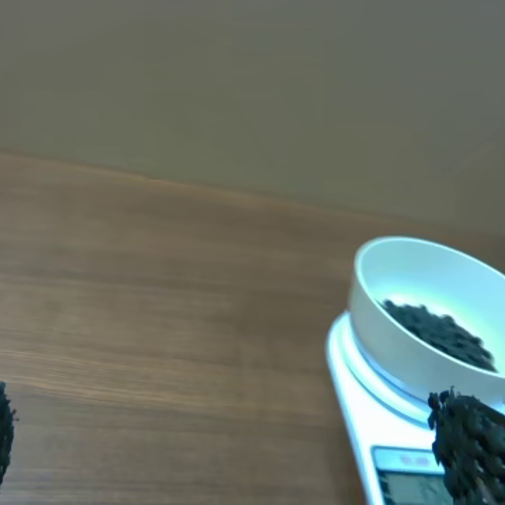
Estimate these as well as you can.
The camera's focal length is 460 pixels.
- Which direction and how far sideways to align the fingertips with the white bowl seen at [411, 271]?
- The side offset from the fingertips to the white bowl works out to 16.9 cm right.
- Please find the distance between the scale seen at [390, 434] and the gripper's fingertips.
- Distance from the claw tips to the scale is estimated at 28.6 cm.
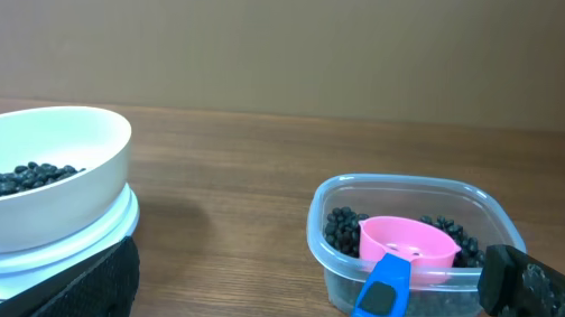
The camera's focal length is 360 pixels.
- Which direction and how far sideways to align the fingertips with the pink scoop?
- The side offset from the fingertips to the pink scoop works out to 7.5 cm right.
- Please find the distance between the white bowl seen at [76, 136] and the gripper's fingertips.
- Distance from the claw tips to the white bowl seen at [76, 136] is estimated at 38.0 cm.
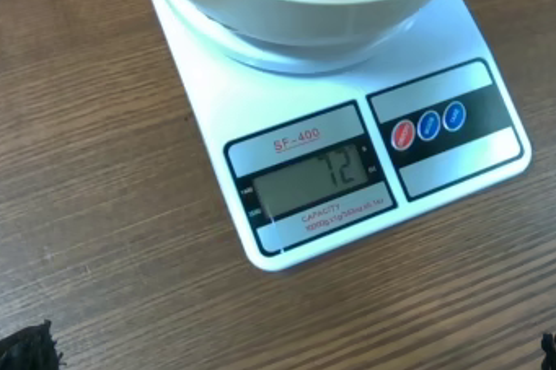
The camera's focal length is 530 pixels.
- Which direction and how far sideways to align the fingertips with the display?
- The side offset from the fingertips to the display works out to 0.5 cm right.
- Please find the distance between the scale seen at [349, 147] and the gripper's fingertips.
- Distance from the claw tips to the scale is estimated at 16.4 cm.
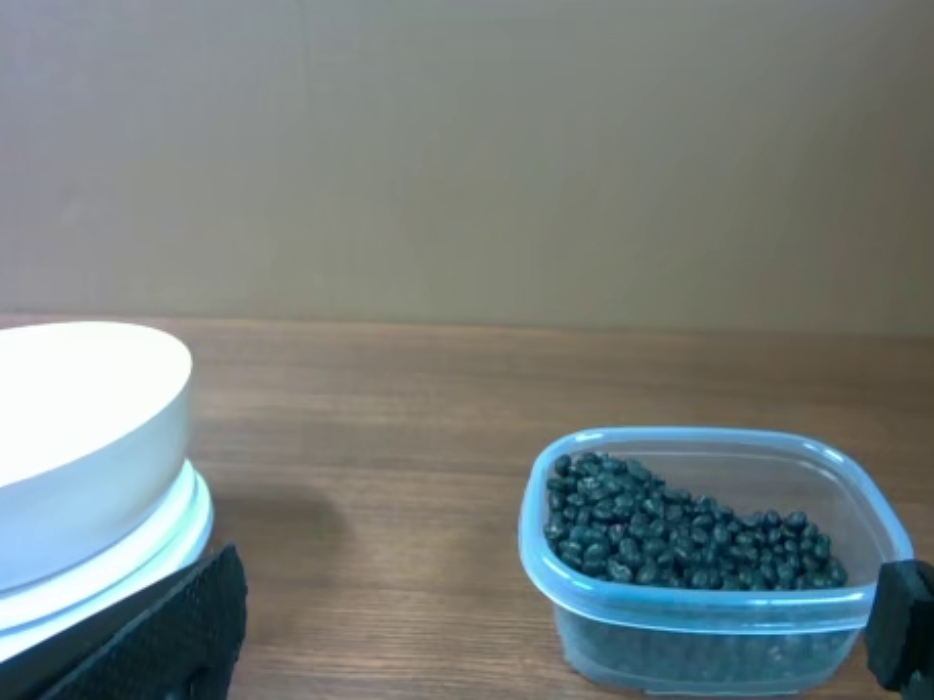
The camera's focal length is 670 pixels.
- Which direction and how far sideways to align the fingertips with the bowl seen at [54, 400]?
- The side offset from the fingertips to the bowl seen at [54, 400] works out to 28.7 cm left.
